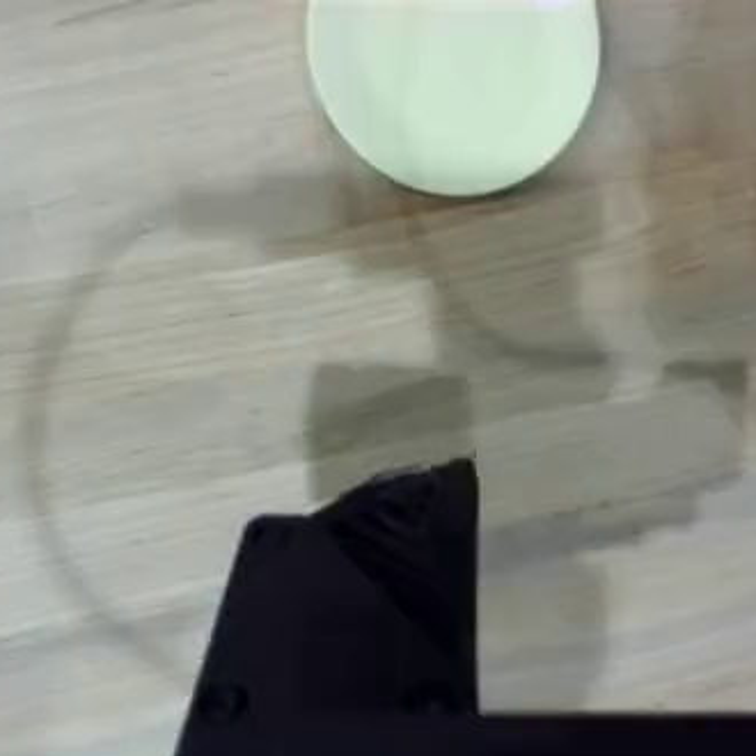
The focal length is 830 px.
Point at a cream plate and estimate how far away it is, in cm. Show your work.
Pixel: (457, 90)
Edge pixels: (315, 98), (594, 98)
Apparent size = 594 − 315 = 279 px
Physical size ≈ 11.1 cm
Distance from the camera = focal length × physical size / apparent size = 830 × 11.1 / 279 = 33.0 cm
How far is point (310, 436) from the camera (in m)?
0.352
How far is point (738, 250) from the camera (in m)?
0.363
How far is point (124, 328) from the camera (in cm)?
33.5
